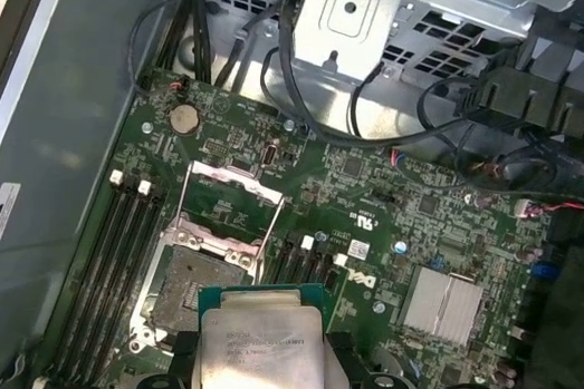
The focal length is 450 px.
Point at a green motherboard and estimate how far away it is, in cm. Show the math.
Location: (358, 229)
Endpoints: (88, 218), (500, 358)
Size in pixels = √((500 - 88)² + (358 - 218)²) = 435 px
True size ≈ 30.0 cm
Depth = focal length · true size / size in pixels = 450 · 30.0 / 435 = 31.0 cm
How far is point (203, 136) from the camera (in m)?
0.314
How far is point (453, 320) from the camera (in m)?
0.293
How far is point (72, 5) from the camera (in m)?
0.183
